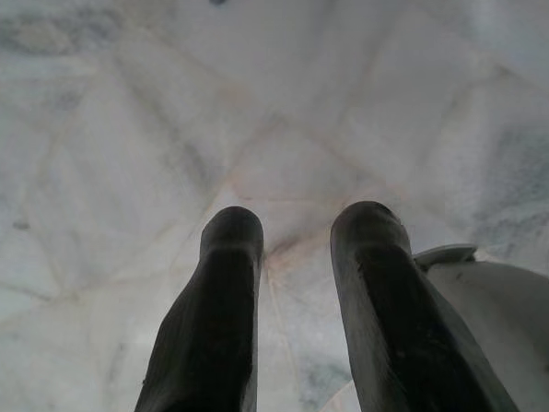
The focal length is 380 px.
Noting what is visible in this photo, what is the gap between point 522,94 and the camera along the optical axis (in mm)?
576

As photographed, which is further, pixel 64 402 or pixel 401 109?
pixel 64 402

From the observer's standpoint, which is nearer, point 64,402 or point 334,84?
point 334,84

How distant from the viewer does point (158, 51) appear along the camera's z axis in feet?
2.112

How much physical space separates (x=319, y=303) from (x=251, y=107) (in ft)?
1.128

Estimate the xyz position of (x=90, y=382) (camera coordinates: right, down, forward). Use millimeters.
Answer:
(-344, 329, 703)

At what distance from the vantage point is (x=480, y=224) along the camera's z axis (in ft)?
1.946

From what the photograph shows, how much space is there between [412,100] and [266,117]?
0.229 metres

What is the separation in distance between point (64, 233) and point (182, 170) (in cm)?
25.3

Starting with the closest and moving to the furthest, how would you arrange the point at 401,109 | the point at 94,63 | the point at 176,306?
the point at 176,306, the point at 401,109, the point at 94,63

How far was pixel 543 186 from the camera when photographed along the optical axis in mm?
579

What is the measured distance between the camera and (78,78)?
0.662 m

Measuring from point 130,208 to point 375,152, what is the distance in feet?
1.392

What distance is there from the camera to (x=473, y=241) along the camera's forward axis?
59.7 cm

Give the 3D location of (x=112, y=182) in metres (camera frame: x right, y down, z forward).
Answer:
(-0.283, -0.040, 0.663)

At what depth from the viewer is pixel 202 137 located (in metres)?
0.638

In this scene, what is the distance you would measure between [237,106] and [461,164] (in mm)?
365

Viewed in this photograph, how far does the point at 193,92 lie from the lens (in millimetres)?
637

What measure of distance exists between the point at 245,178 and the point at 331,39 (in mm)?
260

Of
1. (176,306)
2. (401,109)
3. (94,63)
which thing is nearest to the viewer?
(176,306)

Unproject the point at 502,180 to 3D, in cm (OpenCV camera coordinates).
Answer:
(34.8, -3.9, 58.5)

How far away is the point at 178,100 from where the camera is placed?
2.103 feet
